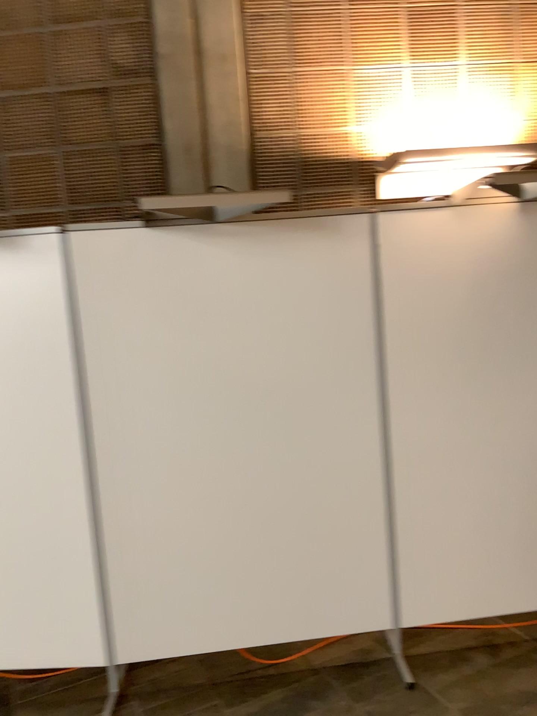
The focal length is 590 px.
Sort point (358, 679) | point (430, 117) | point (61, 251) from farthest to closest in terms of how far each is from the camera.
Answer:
point (430, 117) > point (358, 679) > point (61, 251)

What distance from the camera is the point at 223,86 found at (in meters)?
2.55

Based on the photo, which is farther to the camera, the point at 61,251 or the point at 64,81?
the point at 64,81

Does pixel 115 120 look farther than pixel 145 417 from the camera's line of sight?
Yes

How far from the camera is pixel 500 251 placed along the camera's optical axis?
2496 mm

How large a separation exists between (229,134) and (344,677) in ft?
7.81

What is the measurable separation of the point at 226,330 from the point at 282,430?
48 cm

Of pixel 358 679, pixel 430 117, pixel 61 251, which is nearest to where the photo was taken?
pixel 61 251

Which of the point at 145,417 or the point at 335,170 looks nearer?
the point at 145,417

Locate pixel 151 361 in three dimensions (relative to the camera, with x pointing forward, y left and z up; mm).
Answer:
(2402, 470, -43)

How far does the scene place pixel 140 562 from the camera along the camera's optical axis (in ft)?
8.14

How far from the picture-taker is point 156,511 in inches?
97.1

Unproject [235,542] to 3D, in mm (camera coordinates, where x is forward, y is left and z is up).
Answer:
(2510, 137, -813)

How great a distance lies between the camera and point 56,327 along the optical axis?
2.38 m

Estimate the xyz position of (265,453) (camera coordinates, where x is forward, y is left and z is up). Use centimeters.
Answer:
(249, 1, -43)

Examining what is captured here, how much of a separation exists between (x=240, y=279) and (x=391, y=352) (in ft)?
2.30

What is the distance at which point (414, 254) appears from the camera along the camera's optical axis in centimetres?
246

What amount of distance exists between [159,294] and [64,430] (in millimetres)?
682

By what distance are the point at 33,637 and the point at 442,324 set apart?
2.19m

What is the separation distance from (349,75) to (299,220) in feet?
2.47

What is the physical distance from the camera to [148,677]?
2.60 m

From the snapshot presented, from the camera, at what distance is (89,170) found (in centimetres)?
263

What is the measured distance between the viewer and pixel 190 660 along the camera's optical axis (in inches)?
105
